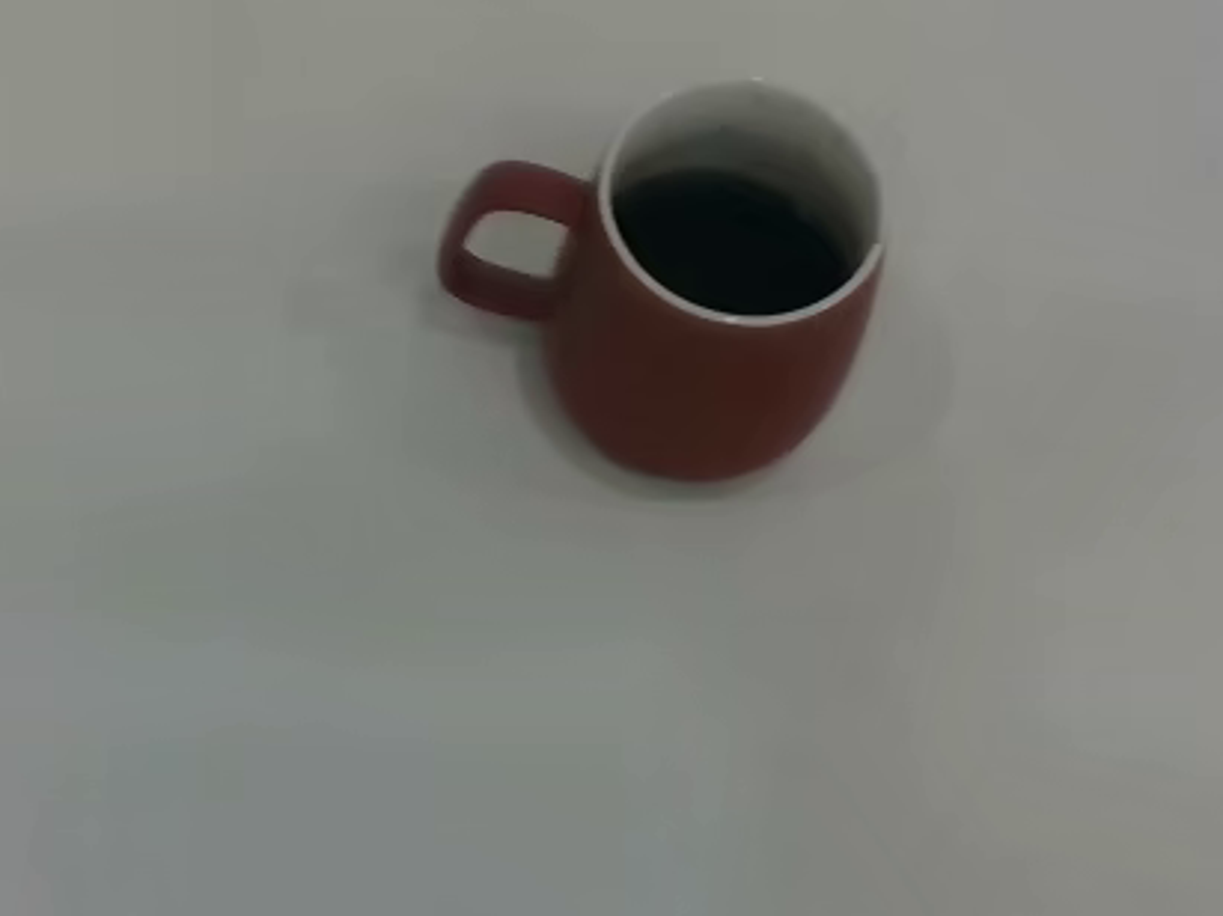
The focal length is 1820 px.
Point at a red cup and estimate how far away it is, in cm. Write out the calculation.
Pixel: (688, 391)
Opposite edges: (557, 386), (834, 121)
Apparent size = sqrt((834 - 557)^2 + (386 - 121)^2) = 383 px
Real size ≈ 10.3 cm
Depth = focal length * real size / apparent size = 1820 * 10.3 / 383 = 48.9 cm
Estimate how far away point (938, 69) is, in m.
0.594
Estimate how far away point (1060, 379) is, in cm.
55.8
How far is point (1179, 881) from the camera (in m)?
0.508
